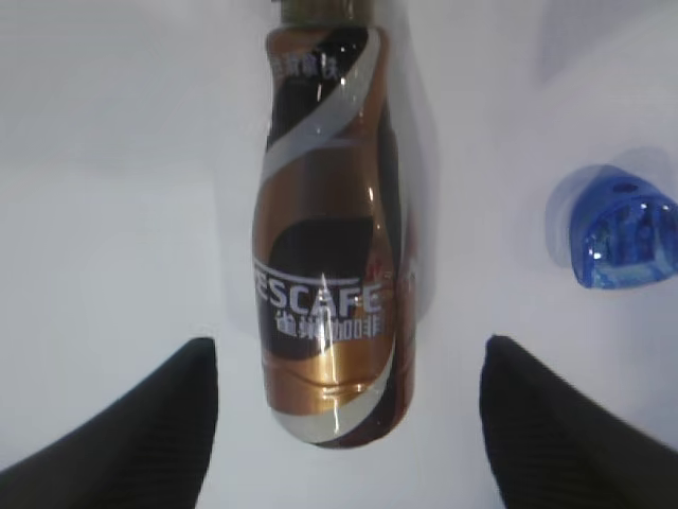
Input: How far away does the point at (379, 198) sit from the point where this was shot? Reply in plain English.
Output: Estimated at 15.7cm.
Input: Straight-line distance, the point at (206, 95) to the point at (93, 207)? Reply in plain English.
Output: Roughly 7.0cm in a straight line.
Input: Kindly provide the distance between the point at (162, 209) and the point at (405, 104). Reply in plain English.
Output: Close to 10.6cm.
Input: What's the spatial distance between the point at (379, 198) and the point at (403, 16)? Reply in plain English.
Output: About 6.5cm, straight-line.
